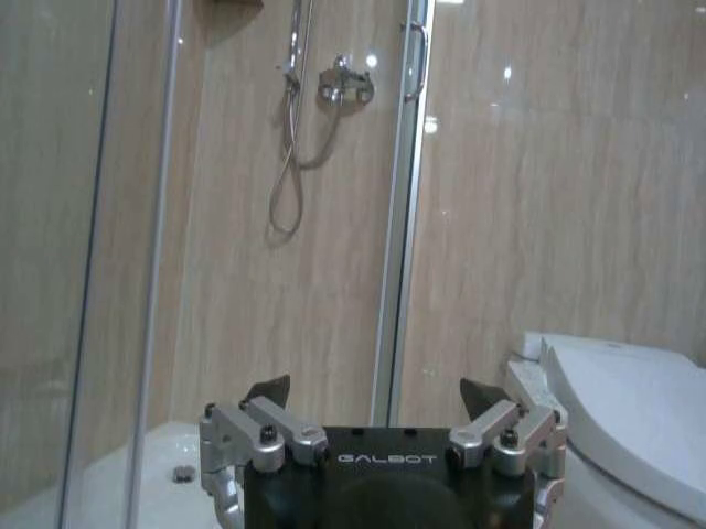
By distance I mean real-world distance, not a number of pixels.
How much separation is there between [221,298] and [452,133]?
1006 mm

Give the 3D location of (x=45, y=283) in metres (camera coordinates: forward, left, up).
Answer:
(0.598, 0.525, -0.021)

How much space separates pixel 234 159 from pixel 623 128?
1.46 metres

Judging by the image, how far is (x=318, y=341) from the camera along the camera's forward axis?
1.36 m

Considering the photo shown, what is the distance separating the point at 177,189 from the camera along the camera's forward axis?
1.33 meters

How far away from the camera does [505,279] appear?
131.6cm

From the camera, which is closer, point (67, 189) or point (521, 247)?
point (67, 189)

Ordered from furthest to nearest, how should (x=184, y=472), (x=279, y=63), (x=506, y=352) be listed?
(x=279, y=63)
(x=506, y=352)
(x=184, y=472)

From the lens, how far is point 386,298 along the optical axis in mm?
911

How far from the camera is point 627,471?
2.230 feet

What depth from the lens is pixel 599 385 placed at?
2.823 feet

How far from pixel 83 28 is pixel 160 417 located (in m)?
1.07

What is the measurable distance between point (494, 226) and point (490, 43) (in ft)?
1.71

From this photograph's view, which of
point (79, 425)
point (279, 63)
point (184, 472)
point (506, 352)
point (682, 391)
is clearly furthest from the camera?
point (279, 63)

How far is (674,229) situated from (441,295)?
0.83 meters

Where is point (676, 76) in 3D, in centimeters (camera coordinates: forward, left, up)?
(128.9, -114.0, 51.2)

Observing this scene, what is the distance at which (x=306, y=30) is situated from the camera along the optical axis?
1.42m

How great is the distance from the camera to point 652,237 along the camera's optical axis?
1277mm

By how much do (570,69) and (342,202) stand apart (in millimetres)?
921

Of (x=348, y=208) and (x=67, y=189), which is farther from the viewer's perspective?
(x=348, y=208)

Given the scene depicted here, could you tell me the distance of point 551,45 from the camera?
133.2 centimetres

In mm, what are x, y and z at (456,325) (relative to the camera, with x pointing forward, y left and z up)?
(1323, -358, -161)

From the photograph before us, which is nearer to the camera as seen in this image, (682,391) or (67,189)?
(67,189)
